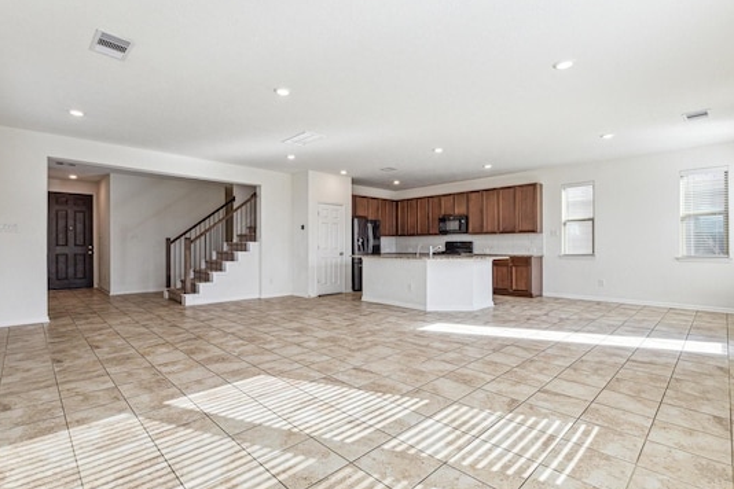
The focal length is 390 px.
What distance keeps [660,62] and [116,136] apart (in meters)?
6.57

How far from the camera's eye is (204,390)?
291 cm

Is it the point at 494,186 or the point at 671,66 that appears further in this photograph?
the point at 494,186

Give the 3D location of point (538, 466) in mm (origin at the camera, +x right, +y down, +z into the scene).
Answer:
(852, 1109, 1934)

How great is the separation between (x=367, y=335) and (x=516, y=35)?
3.39 metres

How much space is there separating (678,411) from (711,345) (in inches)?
92.6

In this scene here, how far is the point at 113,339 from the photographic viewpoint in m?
4.47

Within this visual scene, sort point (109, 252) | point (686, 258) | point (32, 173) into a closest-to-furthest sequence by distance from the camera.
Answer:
point (32, 173) → point (686, 258) → point (109, 252)

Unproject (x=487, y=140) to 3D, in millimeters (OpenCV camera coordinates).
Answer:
(1846, -1591, 6075)

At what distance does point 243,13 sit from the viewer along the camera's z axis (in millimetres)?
2736

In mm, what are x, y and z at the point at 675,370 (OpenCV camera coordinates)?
(2696, 1103, 3429)

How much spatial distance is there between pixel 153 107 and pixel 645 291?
26.9 ft

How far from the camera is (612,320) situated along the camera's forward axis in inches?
222

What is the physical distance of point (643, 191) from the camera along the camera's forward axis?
7.01 meters

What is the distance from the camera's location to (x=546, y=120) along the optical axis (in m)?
5.07

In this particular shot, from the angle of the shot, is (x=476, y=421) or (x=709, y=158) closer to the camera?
(x=476, y=421)

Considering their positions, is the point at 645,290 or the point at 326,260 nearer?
the point at 645,290

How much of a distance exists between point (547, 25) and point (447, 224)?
6880 millimetres

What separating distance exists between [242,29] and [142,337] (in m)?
3.64

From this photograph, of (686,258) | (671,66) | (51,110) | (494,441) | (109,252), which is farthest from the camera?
(109,252)

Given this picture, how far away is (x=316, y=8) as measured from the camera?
8.84 ft

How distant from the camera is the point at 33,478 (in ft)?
5.93

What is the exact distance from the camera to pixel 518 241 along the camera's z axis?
8805mm
